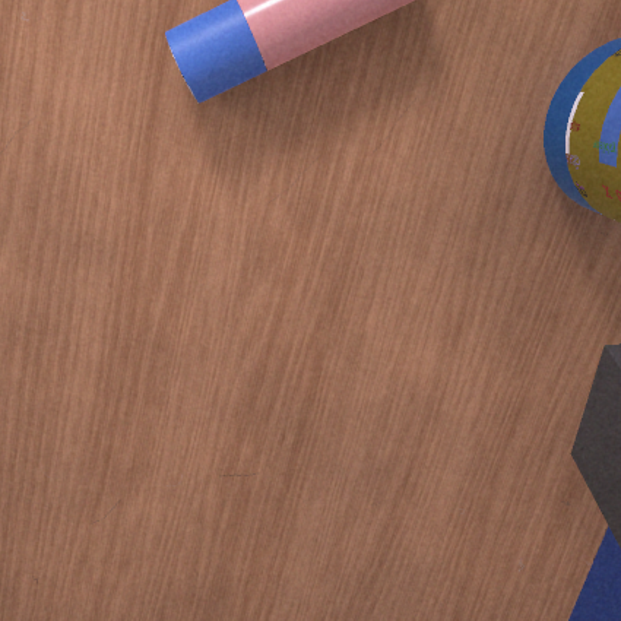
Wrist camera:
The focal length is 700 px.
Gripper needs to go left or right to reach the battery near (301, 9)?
Right, no doubt.
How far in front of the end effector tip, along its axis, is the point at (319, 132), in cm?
The point at (319, 132): 13.5 cm.
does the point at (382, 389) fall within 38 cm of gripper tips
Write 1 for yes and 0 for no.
1
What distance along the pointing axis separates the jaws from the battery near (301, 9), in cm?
About 12.2 cm along the axis.
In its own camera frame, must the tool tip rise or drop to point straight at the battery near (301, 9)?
It has to go up to point at the battery near (301, 9).
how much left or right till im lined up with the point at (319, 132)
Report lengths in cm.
Close to 1.8 cm to the right.
